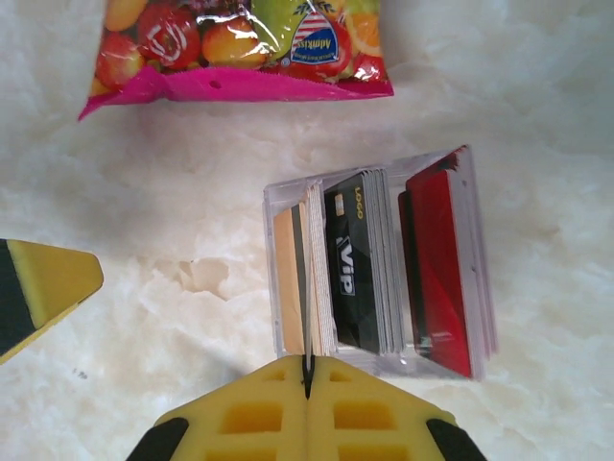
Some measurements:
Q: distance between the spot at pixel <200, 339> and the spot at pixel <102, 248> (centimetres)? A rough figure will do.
11 cm
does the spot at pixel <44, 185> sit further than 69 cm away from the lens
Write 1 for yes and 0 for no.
0
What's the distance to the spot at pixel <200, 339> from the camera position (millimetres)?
265 mm
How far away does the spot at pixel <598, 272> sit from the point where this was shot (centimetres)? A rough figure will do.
21 cm
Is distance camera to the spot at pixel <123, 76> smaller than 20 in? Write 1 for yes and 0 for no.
1
